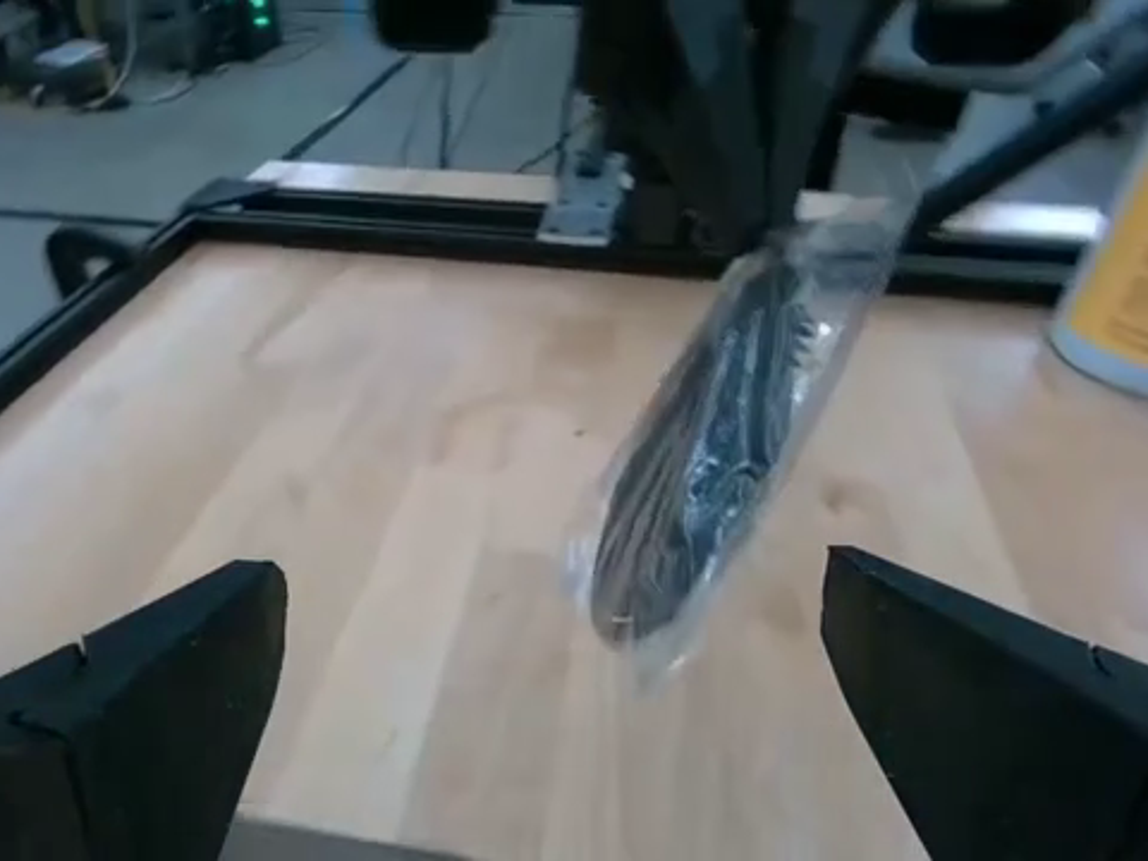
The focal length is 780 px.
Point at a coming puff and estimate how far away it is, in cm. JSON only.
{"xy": [713, 455], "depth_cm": 15.1}
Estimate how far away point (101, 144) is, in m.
3.31
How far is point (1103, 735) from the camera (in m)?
0.06
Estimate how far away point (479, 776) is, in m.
0.27
